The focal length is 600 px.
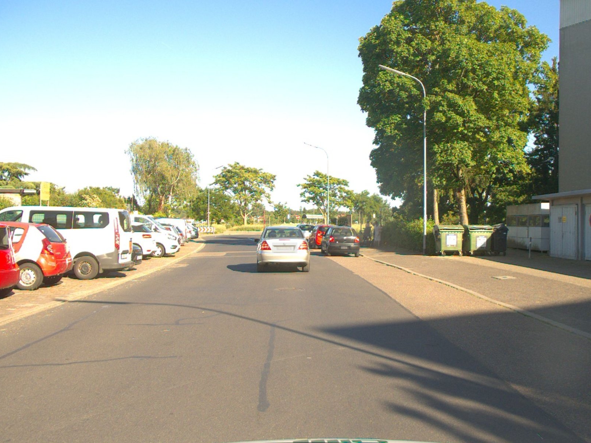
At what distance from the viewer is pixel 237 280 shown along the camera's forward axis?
16.5 m

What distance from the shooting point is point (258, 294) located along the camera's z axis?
13.1 m

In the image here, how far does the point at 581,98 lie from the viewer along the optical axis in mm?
38205

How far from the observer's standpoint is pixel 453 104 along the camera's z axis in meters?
28.6

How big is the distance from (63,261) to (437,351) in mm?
10488

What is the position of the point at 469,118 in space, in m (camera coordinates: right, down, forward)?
(8.58, -4.84, 29.16)

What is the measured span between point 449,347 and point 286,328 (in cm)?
235

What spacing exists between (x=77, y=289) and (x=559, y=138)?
34514 millimetres

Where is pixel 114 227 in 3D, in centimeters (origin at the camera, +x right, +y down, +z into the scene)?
(-518, 18, 1717)

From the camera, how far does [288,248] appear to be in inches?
714

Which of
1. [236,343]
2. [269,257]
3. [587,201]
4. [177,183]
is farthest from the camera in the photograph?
[177,183]

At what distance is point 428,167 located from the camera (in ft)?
106

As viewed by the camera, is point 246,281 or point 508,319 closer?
point 508,319

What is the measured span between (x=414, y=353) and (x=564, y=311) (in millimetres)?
5159

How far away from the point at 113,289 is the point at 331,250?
15842 mm

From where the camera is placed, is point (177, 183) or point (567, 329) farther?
point (177, 183)

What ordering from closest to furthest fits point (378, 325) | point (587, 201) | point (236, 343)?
point (236, 343) < point (378, 325) < point (587, 201)

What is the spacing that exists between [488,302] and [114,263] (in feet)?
34.2

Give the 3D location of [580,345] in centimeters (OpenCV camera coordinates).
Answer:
(369, 154, 767)

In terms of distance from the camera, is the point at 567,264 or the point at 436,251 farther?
the point at 436,251

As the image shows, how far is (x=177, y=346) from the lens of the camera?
24.6 ft

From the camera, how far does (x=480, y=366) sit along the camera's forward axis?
6.48 metres

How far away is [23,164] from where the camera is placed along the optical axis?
47415mm
